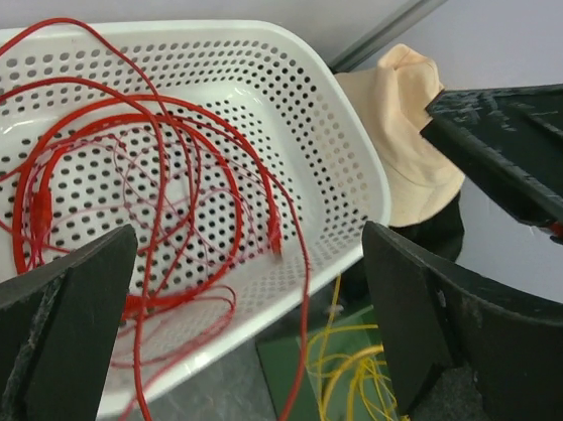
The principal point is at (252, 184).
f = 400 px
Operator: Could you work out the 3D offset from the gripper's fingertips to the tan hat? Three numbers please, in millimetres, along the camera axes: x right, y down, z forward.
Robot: 159, -122, 305
